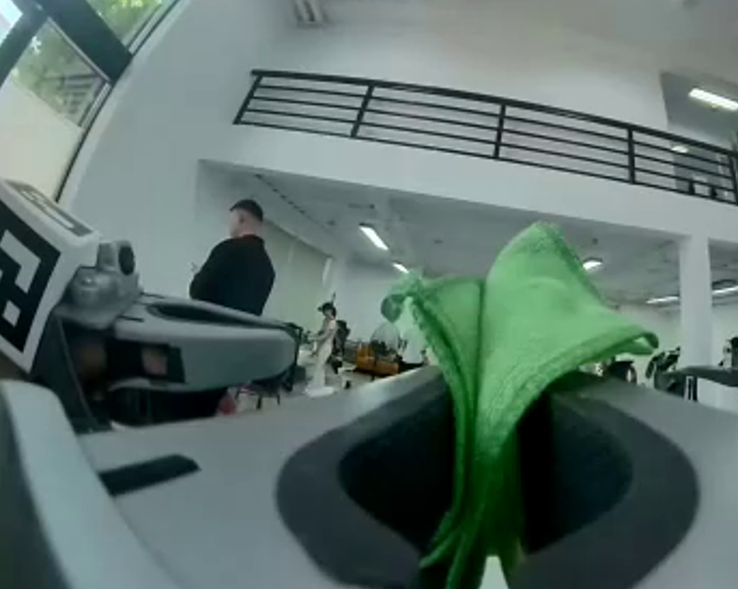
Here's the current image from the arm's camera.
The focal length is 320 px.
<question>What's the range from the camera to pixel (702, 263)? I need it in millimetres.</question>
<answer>1946 millimetres.</answer>
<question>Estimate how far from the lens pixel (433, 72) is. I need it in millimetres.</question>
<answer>3068 millimetres.</answer>
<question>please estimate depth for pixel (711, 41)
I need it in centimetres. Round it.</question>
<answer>177 centimetres.</answer>
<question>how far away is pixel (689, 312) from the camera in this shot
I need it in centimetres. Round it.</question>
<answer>203 centimetres.</answer>
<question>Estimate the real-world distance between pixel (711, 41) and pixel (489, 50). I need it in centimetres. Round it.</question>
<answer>341 centimetres.</answer>
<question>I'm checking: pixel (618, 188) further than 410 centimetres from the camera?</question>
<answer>No.</answer>
